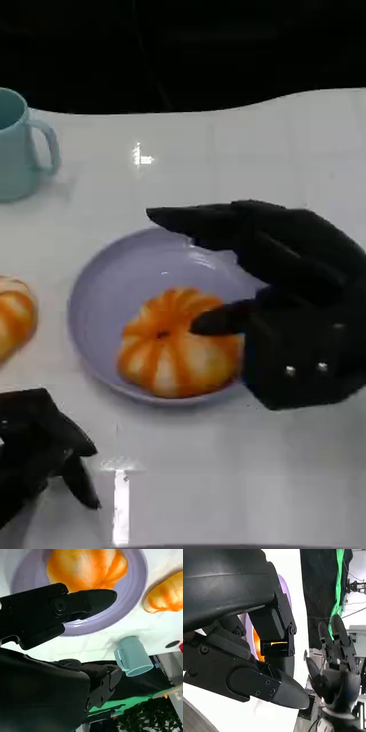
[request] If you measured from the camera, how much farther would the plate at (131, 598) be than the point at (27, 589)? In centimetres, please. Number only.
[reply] 6.5
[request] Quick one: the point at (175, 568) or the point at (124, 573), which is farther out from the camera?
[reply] point at (175, 568)
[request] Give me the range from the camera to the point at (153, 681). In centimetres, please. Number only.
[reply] 96.3
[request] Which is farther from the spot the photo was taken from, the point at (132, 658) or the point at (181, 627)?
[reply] point at (181, 627)
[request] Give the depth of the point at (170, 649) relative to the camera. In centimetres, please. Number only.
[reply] 63.7
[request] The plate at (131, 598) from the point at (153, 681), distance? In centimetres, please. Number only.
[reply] 84.5
